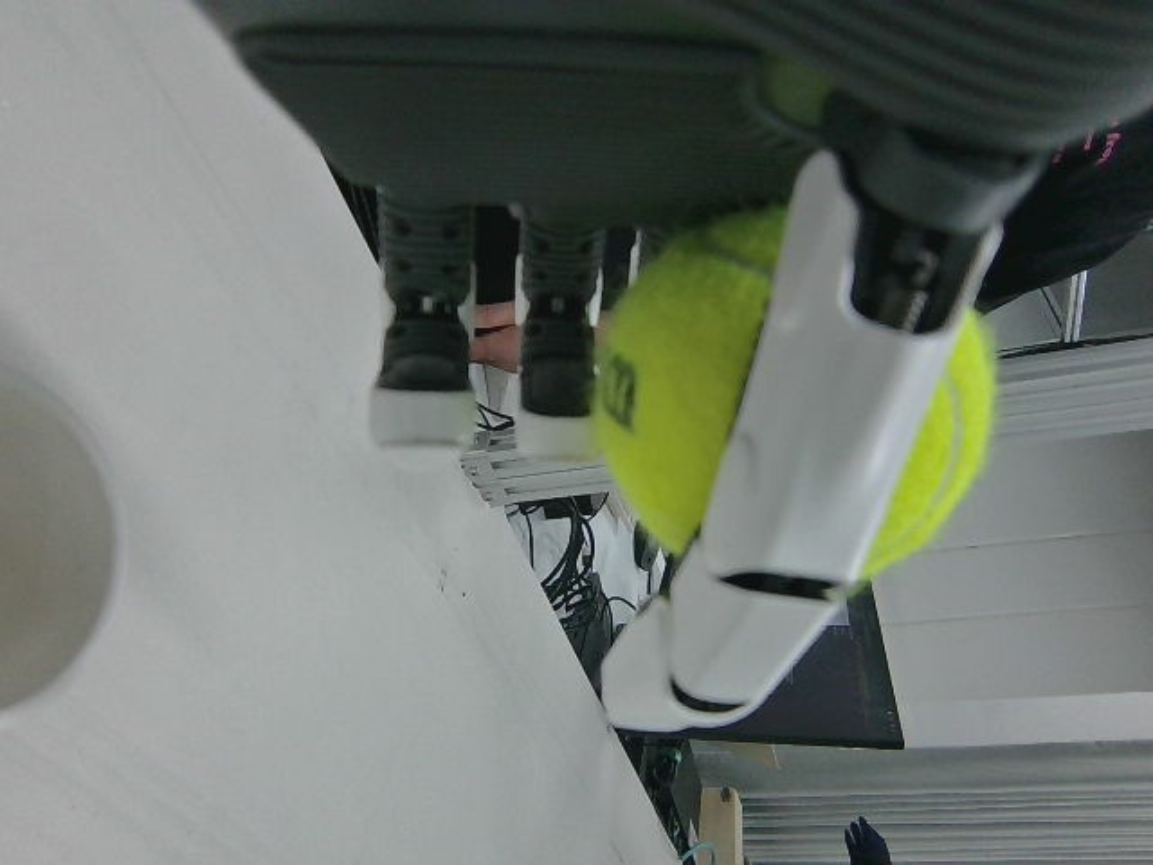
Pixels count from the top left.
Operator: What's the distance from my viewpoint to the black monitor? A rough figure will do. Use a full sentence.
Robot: Along the camera's viewing axis, the black monitor is 101 centimeters out.
